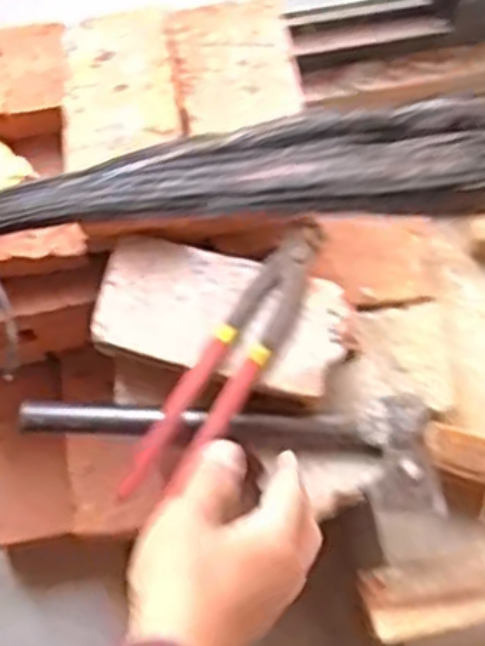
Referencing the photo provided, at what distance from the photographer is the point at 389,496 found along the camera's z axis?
65.8 centimetres

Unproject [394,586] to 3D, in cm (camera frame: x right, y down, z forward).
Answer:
(10.4, 18.0, 70.0)

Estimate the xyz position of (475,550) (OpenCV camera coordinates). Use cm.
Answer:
(16.4, 15.8, 71.2)

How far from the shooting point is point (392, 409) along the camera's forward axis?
0.654 meters

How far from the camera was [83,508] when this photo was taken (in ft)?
2.741

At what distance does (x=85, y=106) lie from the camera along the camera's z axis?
2.093 ft

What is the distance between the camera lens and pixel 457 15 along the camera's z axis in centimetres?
77.4

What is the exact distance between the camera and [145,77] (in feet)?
2.085

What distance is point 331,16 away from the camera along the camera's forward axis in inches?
30.72

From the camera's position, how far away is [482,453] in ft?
2.487

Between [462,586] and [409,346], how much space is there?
0.613 feet

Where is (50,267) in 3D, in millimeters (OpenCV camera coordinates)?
(-147, -43, 710)

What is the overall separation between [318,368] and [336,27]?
1.056 feet

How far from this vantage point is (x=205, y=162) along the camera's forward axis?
18.95 inches
